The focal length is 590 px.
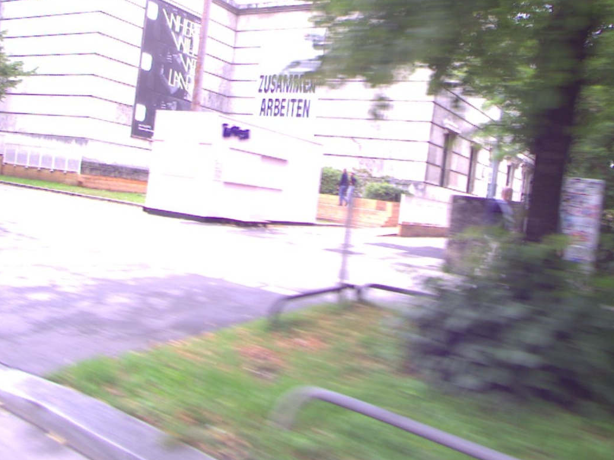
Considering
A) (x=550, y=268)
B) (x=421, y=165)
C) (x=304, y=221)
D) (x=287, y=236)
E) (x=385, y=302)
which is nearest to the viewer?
(x=550, y=268)

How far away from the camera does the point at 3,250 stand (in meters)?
9.04

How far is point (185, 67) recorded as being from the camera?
36489 mm

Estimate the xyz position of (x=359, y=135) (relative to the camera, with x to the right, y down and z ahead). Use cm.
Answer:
(318, -542, 3442)

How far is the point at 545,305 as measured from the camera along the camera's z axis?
4.19 m

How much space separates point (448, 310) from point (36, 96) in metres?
34.9

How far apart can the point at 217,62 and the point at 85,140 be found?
11.2m

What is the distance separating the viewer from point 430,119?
31982 millimetres

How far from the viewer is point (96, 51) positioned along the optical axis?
31436mm

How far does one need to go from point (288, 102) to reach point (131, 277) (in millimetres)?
30591

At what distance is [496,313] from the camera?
4.15 metres

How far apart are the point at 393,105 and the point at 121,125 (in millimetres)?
30727

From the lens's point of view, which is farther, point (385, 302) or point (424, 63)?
point (385, 302)

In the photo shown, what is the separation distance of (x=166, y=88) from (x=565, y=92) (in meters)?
33.5

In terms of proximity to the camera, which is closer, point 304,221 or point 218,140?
point 218,140

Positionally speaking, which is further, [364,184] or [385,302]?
[364,184]

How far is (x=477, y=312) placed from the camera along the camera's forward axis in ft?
13.2

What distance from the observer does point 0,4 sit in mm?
11246

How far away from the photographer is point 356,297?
713cm

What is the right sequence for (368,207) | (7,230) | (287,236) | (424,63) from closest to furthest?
(424,63), (7,230), (287,236), (368,207)

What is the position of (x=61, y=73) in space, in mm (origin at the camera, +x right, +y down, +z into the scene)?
(-13498, -8355, 33057)

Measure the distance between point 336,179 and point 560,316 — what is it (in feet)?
82.0

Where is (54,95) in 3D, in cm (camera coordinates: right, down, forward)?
(-1397, -722, 3330)
